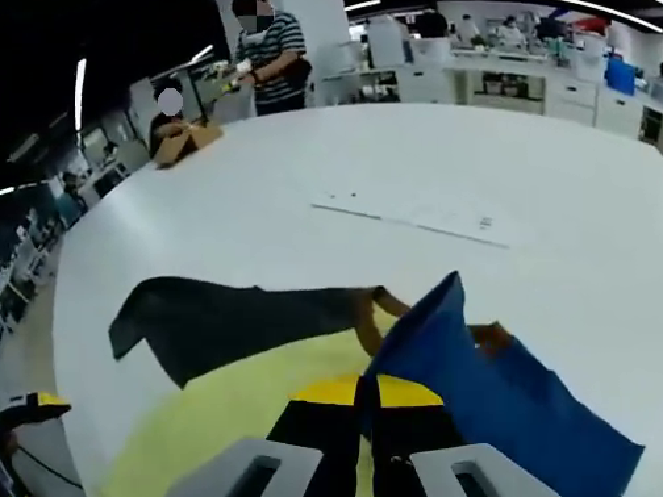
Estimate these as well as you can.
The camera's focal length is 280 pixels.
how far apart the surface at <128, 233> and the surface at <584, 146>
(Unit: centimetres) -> 113.0 centimetres
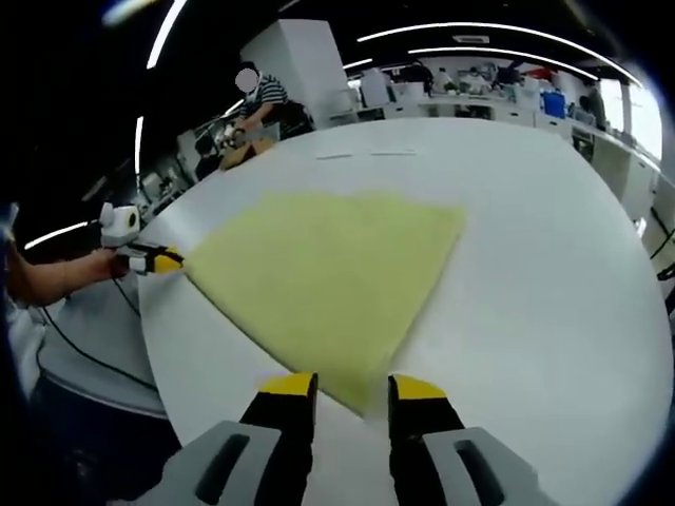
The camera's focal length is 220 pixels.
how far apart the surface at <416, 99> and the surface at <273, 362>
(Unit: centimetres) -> 256.3 centimetres
